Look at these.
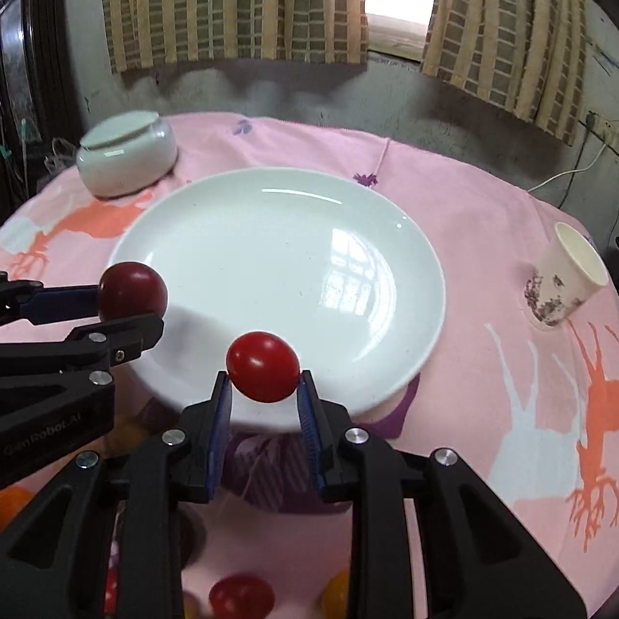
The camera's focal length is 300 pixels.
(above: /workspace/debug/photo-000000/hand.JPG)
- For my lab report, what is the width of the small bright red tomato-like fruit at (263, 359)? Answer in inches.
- 1.2 in
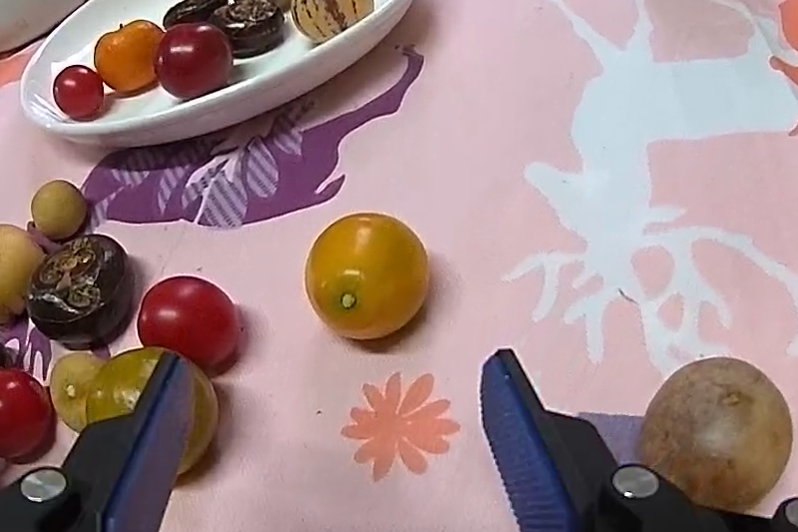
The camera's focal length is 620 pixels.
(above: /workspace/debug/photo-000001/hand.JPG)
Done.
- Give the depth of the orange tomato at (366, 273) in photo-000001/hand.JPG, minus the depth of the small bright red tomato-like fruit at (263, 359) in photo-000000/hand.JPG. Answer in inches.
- 2.4 in
